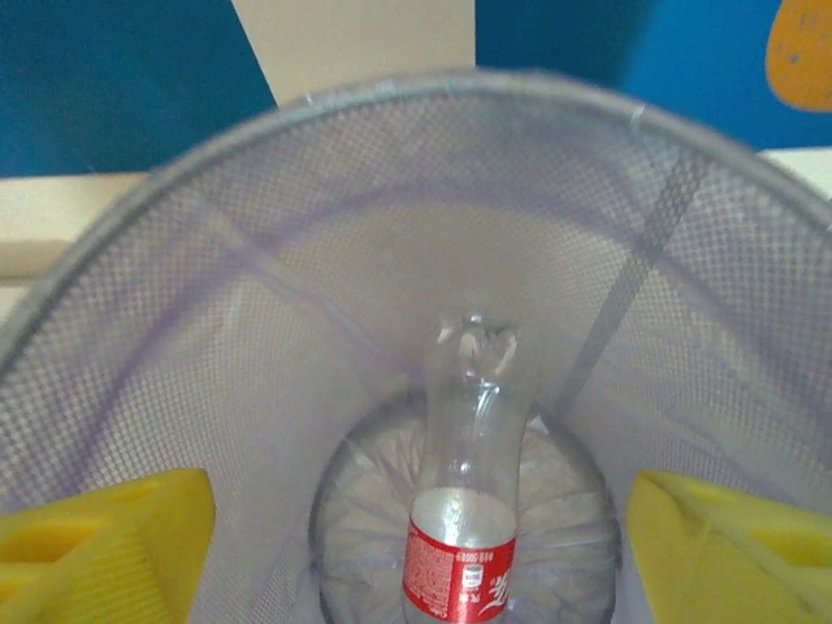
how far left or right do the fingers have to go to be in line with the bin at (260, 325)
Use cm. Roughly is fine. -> left: 7
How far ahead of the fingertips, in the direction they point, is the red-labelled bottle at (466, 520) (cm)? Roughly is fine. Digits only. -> 12
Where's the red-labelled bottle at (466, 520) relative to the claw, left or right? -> right
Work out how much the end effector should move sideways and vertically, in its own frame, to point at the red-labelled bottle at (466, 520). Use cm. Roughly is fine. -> right: 2, down: 14
